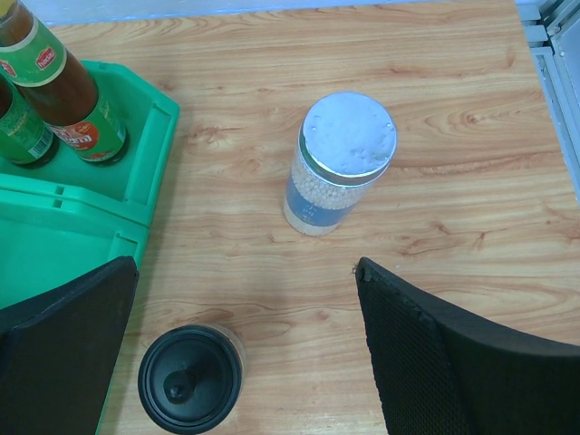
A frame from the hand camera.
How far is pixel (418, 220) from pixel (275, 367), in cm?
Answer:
My estimate is 19 cm.
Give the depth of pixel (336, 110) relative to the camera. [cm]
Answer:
Roughly 24 cm.
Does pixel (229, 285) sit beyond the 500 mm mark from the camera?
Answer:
No
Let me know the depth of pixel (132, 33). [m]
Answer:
Approximately 0.41 m.
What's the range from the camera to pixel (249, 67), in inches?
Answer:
I'd estimate 16 in.
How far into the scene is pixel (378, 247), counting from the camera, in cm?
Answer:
Estimated at 37 cm.
